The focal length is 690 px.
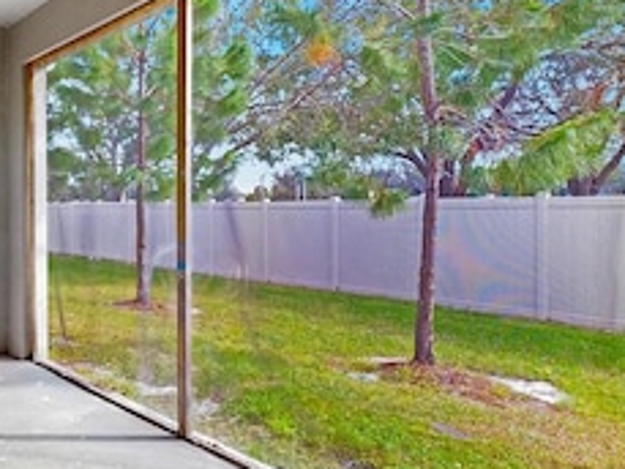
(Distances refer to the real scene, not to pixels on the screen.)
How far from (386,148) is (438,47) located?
0.40 meters

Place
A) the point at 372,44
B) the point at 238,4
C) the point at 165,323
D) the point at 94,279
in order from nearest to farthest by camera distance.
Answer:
the point at 372,44 → the point at 238,4 → the point at 165,323 → the point at 94,279

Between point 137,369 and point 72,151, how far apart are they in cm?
163

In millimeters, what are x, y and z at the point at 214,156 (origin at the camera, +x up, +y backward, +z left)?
(392, -3399, 512)

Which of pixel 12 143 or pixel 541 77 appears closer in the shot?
pixel 541 77

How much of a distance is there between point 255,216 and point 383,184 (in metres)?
0.76

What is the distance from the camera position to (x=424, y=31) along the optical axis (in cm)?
252

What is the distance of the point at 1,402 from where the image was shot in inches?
156

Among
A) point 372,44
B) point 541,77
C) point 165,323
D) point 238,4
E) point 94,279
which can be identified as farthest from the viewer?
point 94,279

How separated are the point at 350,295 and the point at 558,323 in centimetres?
83

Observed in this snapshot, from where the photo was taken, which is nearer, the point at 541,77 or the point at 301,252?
the point at 541,77

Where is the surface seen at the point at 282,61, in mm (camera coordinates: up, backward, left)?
(766, -3037, 155)

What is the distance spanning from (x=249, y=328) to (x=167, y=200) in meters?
0.91

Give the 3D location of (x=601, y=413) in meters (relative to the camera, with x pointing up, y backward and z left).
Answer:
(-0.50, -2.16, -0.78)

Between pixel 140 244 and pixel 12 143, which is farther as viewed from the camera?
pixel 12 143

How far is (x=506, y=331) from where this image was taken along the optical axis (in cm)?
238

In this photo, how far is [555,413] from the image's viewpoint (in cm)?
229

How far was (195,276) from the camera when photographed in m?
3.55

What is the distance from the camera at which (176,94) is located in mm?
3589

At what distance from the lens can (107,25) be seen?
4078mm

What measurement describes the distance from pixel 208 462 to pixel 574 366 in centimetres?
177

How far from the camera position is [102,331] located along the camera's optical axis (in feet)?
14.5

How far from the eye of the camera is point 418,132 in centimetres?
254
